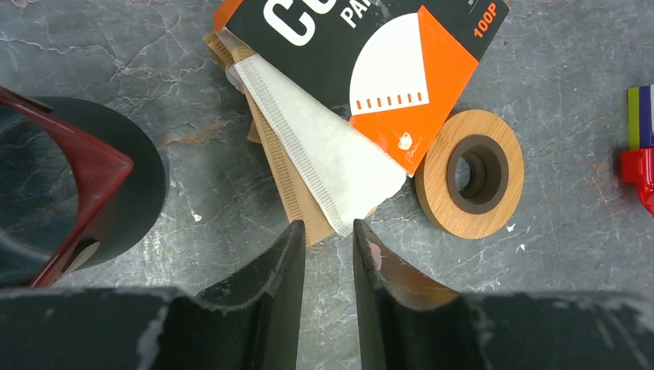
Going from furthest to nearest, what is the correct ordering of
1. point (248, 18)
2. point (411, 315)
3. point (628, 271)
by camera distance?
1. point (628, 271)
2. point (248, 18)
3. point (411, 315)

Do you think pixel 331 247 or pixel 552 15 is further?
pixel 552 15

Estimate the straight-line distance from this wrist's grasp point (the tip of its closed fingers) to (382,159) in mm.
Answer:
66

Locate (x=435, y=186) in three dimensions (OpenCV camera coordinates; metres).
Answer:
(0.075, 0.001, 0.242)

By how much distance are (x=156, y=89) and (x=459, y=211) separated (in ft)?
0.72

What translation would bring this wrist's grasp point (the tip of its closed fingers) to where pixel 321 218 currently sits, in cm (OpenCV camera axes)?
(-0.4, 0.0, 4.2)

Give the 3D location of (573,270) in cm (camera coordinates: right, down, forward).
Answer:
(24.8, 8.7, 34.0)

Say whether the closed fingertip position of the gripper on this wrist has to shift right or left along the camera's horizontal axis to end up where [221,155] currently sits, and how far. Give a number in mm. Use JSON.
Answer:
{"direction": "left", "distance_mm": 68}

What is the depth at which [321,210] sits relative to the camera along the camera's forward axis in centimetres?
19.0

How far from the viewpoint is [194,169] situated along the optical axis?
0.675 ft

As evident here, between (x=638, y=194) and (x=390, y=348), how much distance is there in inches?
16.42

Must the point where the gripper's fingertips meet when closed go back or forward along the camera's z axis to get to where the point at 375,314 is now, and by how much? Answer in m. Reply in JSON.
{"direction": "back", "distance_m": 0.074}

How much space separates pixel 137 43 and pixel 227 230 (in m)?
0.12

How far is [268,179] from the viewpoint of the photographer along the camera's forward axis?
0.731 feet

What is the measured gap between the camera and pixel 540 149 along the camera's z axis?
31.3cm

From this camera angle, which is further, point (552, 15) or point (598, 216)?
point (598, 216)

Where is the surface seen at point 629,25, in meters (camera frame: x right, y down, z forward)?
(0.314, -0.169, 0.350)

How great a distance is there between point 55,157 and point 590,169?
44.6cm

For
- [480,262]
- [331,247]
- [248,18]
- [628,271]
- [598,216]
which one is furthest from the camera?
[628,271]

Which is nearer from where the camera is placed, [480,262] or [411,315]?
[411,315]

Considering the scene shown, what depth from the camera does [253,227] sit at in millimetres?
221

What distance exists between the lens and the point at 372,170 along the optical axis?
19.7 centimetres

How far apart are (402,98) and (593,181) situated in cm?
27.7

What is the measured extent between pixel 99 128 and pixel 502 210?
276 mm

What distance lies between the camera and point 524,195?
12.13 inches

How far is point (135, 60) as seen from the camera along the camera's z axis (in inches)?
7.53

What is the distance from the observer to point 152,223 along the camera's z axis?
0.19 m
